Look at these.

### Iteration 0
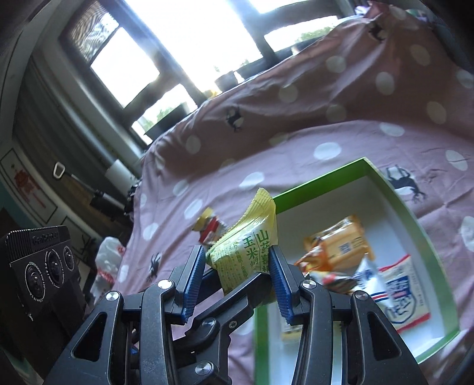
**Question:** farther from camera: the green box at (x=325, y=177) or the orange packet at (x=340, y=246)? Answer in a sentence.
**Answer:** The green box, it's more distant.

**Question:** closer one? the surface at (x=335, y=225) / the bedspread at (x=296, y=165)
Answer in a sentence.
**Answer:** It's the surface at (x=335, y=225).

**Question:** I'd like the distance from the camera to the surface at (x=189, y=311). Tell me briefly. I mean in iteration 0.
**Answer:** 70 mm, roughly.

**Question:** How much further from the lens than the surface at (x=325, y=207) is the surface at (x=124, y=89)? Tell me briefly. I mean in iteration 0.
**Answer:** Roughly 756 mm farther from the camera.


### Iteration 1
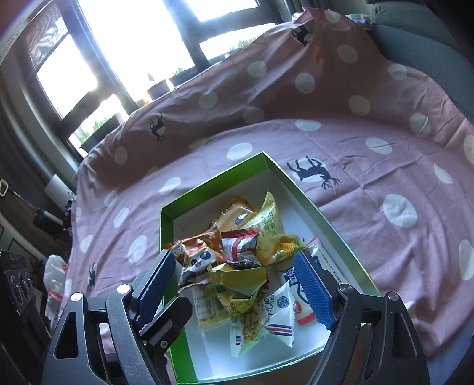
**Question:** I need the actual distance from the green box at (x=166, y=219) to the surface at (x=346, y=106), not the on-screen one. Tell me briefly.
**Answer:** ~541 mm

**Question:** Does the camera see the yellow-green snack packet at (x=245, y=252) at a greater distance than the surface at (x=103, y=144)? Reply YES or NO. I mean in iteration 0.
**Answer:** NO.

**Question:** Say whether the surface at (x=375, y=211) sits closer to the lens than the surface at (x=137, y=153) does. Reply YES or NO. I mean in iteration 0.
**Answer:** YES.

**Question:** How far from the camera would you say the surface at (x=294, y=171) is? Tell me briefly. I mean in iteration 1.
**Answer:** 326 mm, roughly.

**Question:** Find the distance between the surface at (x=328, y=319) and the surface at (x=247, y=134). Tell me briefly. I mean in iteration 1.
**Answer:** About 471 mm, straight-line.

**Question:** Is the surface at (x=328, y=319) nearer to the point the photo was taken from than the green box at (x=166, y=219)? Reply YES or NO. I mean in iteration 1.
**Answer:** YES.

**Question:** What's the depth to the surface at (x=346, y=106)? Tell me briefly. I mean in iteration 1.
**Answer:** 399 mm from the camera.

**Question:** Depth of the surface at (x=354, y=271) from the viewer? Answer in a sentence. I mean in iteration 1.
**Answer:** I'd estimate 137 mm.

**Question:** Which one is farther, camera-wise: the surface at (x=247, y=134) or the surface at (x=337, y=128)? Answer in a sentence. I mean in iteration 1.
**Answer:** The surface at (x=247, y=134) sits farther back.

